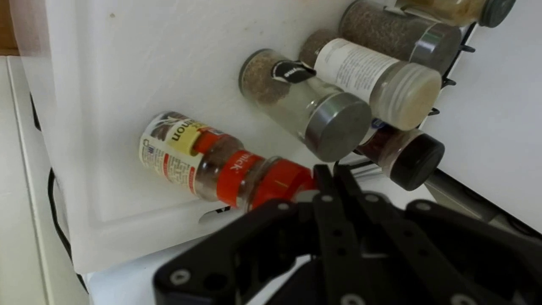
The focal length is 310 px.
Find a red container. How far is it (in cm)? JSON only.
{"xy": [218, 162], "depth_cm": 18.3}
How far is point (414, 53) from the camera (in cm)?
22.5
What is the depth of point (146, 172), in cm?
23.6
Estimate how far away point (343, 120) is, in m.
0.180
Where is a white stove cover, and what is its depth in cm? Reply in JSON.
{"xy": [169, 63], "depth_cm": 19.9}
